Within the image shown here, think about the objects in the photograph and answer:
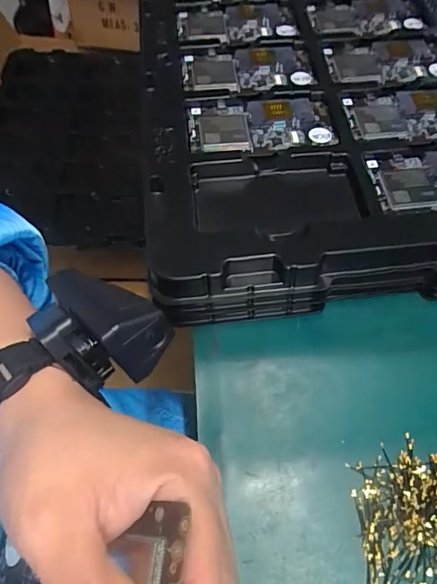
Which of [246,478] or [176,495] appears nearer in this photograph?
[176,495]

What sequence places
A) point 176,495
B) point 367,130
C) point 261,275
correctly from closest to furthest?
point 176,495 < point 261,275 < point 367,130

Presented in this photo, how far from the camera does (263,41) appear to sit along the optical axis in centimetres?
46.0

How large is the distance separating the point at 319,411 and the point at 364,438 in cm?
3.4

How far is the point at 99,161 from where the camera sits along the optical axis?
0.86 meters

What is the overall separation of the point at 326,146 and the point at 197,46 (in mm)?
193

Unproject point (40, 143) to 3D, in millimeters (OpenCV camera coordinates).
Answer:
(-335, -282, 901)

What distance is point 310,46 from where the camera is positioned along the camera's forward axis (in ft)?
1.49

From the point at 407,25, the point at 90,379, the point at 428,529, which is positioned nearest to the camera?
the point at 90,379

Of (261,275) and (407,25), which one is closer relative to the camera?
(261,275)

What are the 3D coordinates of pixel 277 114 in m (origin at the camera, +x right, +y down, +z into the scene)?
(0.056, -0.158, 0.393)

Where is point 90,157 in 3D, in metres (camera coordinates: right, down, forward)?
(-0.236, -0.252, 0.871)

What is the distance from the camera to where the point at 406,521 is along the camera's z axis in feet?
0.77

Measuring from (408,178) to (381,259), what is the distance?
0.09m

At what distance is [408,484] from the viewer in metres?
0.25

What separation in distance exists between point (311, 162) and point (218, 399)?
0.697 feet

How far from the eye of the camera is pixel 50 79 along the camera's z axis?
1046 millimetres

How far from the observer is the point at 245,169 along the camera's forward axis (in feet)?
1.20

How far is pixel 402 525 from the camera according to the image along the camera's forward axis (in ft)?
0.77

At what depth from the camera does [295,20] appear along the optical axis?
1.593 feet

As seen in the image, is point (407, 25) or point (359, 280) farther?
point (407, 25)

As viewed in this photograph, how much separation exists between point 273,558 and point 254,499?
0.112 ft

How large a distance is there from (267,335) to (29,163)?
28.42 inches
